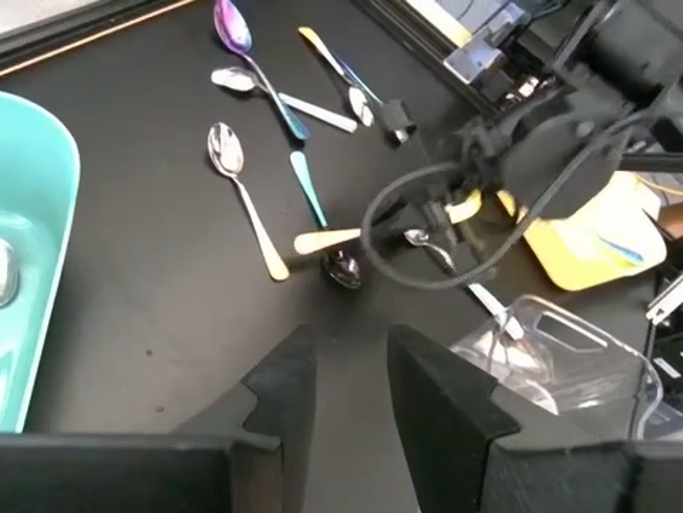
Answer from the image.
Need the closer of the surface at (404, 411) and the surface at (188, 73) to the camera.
the surface at (404, 411)
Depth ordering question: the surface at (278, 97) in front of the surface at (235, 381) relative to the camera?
no
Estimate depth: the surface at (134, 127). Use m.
about 0.435 meters
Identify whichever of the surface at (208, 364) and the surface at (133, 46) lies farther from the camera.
the surface at (133, 46)
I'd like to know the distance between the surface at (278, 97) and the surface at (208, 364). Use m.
about 0.313 meters
